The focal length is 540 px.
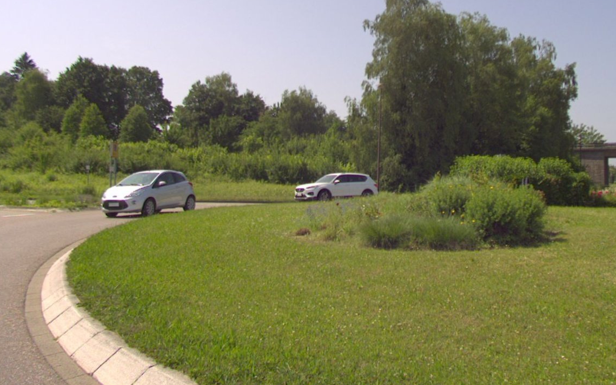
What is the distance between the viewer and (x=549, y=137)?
61389 mm

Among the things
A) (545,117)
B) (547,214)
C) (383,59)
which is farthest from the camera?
(545,117)

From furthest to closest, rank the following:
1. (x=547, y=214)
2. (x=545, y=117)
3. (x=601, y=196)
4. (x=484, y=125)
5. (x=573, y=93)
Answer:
(x=573, y=93) → (x=545, y=117) → (x=484, y=125) → (x=601, y=196) → (x=547, y=214)

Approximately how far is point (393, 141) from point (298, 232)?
128 ft

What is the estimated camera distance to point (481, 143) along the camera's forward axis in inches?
2105

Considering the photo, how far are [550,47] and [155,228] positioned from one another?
7719cm

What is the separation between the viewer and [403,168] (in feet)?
152

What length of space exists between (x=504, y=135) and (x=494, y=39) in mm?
12775

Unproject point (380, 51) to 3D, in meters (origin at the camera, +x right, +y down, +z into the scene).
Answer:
(6.38, -12.03, 46.29)

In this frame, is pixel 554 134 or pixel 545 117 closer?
pixel 545 117

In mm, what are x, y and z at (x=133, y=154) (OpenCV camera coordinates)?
(-15065, -3219, 47492)

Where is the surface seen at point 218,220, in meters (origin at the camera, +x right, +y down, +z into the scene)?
(-2.12, 0.65, 13.14)

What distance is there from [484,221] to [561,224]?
3452mm

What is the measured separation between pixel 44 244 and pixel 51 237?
1.31 meters

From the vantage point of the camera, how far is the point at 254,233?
33.2 feet

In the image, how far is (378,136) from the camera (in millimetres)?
49586

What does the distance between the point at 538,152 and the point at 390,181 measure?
2760 cm

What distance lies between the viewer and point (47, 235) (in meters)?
12.7

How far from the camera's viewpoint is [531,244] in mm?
8376

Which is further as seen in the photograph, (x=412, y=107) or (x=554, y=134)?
(x=554, y=134)

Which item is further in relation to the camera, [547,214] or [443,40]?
[443,40]

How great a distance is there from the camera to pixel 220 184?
4841 cm

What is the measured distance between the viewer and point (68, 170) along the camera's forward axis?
1884 inches
